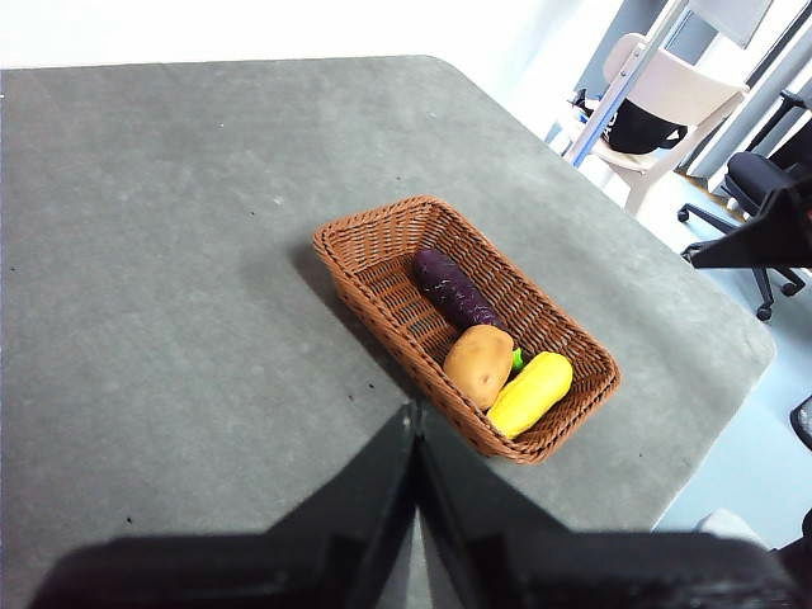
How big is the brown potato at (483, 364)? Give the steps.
True size ≈ 5.6 cm
Edge pixels: (451, 347), (507, 378)
Apparent size = √((507 − 451)² + (378 − 347)²) = 64 px
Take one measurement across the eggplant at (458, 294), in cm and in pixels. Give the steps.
True size ≈ 4.6 cm
Edge pixels: (440, 310), (472, 282)
Apparent size = √((472 − 440)² + (310 − 282)²) = 43 px
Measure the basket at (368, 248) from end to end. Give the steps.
True size ≈ 28.7 cm
Edge pixels: (356, 214), (572, 431)
Apparent size = √((572 − 356)² + (431 − 214)²) = 306 px
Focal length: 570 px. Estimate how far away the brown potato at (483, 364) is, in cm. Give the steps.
Depth = focal length × true size / apparent size = 570 × 5.6 / 64 = 49.9 cm
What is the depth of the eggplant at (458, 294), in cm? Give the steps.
Depth = focal length × true size / apparent size = 570 × 4.6 / 43 = 61.0 cm
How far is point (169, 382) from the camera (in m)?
0.45
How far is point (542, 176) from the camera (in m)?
0.93
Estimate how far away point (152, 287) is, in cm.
50.9
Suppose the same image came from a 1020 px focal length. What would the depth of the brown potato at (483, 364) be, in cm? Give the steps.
Depth = focal length × true size / apparent size = 1020 × 5.6 / 64 = 89.2 cm
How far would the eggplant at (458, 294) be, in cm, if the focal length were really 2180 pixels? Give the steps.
Depth = focal length × true size / apparent size = 2180 × 4.6 / 43 = 233.2 cm
